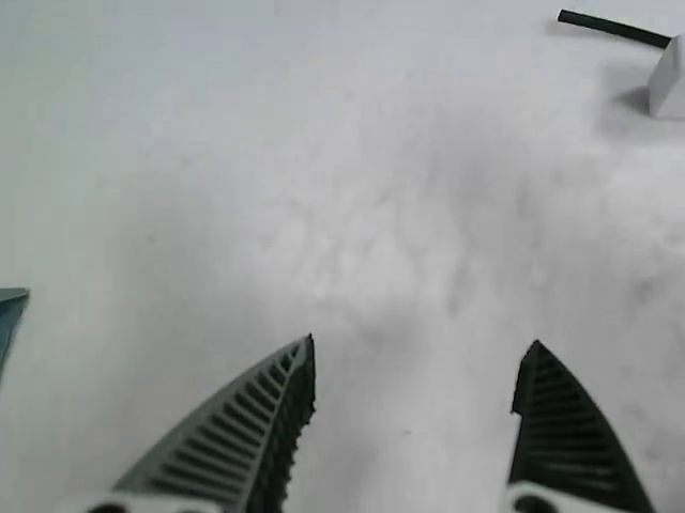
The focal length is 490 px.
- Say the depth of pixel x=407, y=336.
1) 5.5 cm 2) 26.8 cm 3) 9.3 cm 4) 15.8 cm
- 4)
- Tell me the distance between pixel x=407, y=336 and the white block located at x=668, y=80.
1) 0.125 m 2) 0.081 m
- 1)
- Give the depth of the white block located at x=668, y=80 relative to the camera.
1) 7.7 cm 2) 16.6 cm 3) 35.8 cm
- 2)
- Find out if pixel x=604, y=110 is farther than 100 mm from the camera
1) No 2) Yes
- 2)
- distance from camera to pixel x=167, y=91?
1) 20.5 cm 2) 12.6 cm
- 1)
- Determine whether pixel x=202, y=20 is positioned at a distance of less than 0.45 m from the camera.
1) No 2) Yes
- 2)
